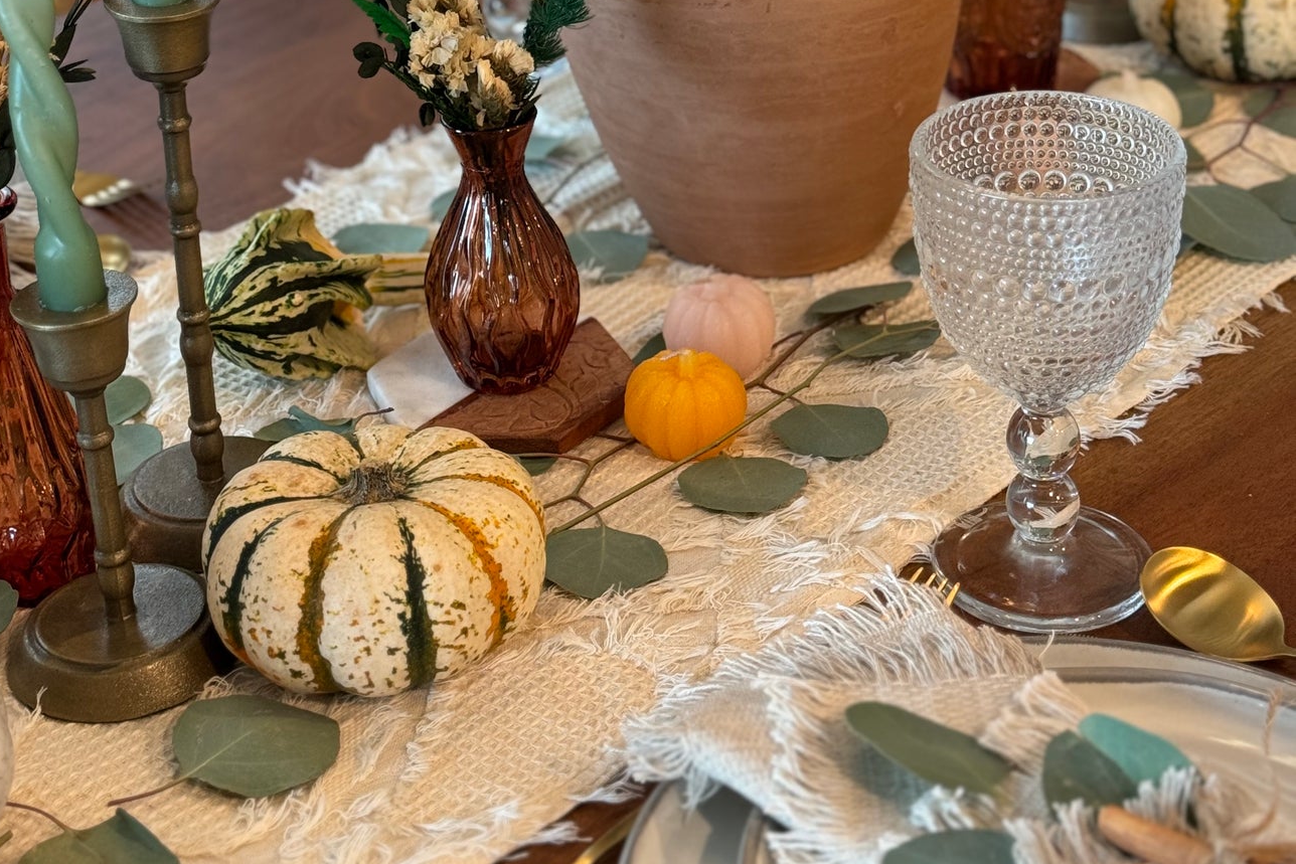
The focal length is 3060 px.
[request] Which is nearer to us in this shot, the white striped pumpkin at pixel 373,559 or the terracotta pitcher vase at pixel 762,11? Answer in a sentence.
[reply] Between the terracotta pitcher vase at pixel 762,11 and the white striped pumpkin at pixel 373,559, the nearer to the camera turns out to be the white striped pumpkin.
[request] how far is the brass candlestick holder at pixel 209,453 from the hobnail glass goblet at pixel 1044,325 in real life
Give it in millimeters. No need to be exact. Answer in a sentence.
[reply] From the hobnail glass goblet at pixel 1044,325 to the brass candlestick holder at pixel 209,453 it is 256 millimeters.
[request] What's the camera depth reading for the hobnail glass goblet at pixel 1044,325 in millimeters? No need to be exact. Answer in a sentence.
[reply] The z-distance from the camera to the hobnail glass goblet at pixel 1044,325 is 898 millimeters.
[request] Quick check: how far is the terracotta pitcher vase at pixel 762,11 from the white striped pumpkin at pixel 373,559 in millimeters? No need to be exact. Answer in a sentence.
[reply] The terracotta pitcher vase at pixel 762,11 and the white striped pumpkin at pixel 373,559 are 276 millimeters apart.
